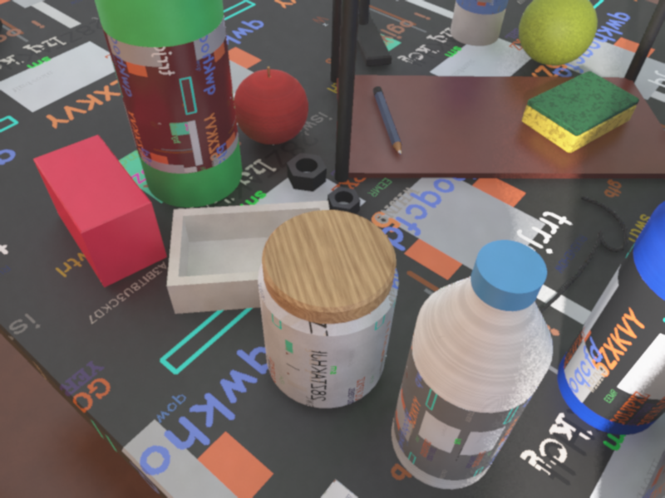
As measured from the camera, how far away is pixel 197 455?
37.5 cm

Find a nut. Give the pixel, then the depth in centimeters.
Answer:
(307, 166), 55.1 centimeters

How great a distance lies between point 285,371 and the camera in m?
0.374

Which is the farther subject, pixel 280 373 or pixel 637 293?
pixel 280 373

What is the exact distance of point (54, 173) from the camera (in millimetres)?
451

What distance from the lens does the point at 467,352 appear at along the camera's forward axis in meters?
0.270

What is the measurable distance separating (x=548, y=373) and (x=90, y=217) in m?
0.346

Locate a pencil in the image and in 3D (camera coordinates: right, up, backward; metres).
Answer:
[387, 119], at (0.055, 0.130, -0.588)

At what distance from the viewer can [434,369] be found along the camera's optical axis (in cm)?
28.2

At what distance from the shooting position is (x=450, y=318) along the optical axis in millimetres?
276

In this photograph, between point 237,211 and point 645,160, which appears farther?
point 645,160

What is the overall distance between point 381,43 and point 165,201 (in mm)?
332

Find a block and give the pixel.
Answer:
[102,208]

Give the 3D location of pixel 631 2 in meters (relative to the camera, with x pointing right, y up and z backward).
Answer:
(0.408, 0.337, -0.803)

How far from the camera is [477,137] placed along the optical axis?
1.929 feet

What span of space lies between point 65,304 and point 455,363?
315mm

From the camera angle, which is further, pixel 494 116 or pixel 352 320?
pixel 494 116

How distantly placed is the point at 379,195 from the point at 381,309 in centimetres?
21.9

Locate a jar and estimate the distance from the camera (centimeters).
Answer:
(327, 306), 31.5 centimeters

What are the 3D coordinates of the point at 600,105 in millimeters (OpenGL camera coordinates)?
(265, 142, -583)

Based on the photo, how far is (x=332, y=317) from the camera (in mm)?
319
